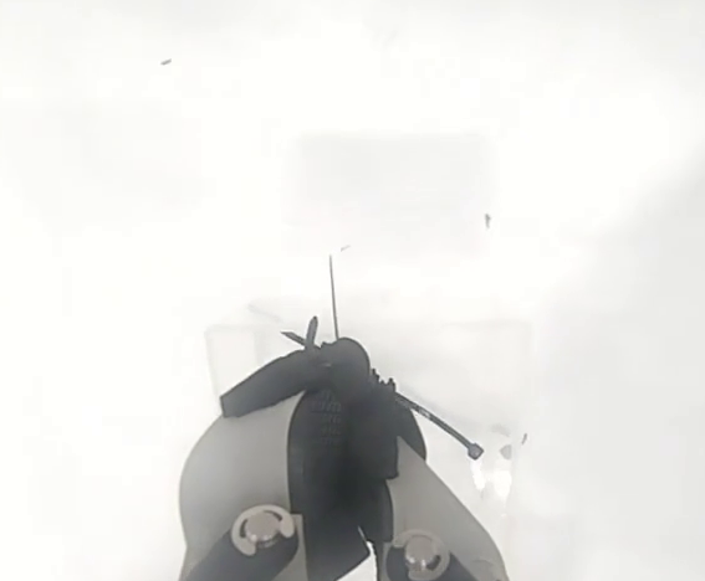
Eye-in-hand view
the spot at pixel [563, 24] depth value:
18.4 centimetres
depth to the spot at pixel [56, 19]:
19.7 centimetres
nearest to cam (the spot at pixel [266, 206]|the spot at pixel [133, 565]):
The spot at pixel [266, 206]
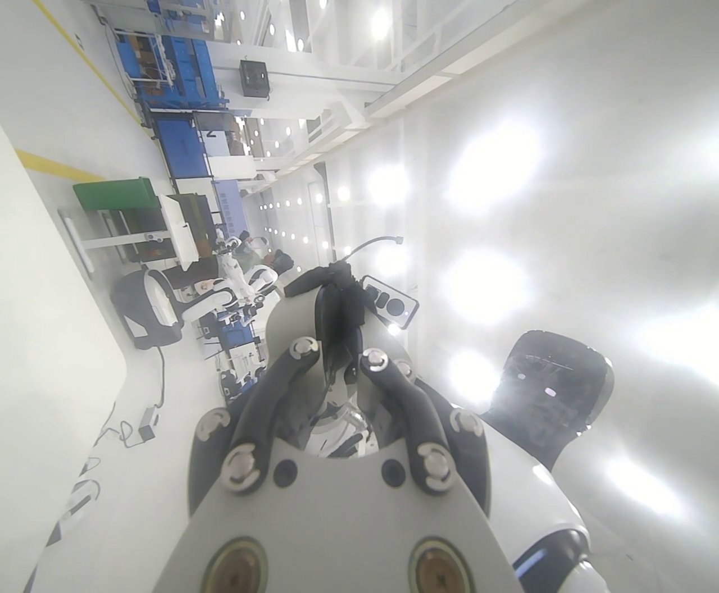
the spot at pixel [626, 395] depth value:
463.0 centimetres
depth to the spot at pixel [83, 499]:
121.1 centimetres
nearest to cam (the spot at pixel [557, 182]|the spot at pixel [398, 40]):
The spot at pixel [557, 182]
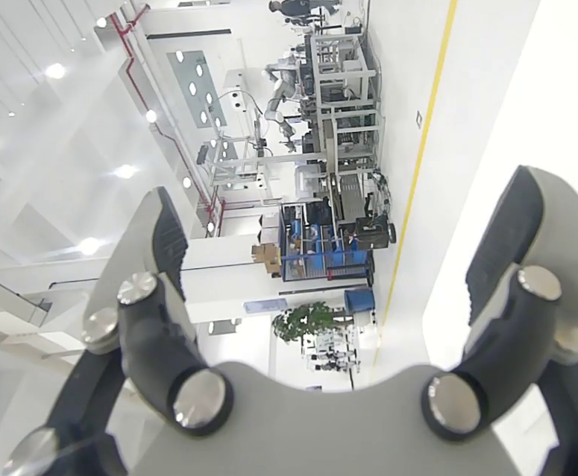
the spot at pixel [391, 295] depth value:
483.4 centimetres
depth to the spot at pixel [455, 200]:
211.4 centimetres
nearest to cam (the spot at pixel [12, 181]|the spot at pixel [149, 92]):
The spot at pixel [12, 181]
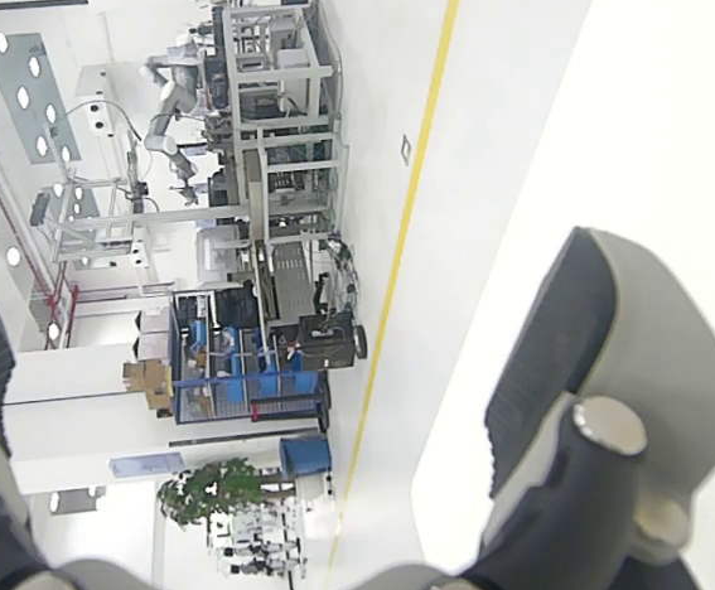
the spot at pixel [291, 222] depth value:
495.2 centimetres
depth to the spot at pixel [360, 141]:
367.5 centimetres
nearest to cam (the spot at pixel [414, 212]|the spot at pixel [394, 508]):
The spot at pixel [414, 212]
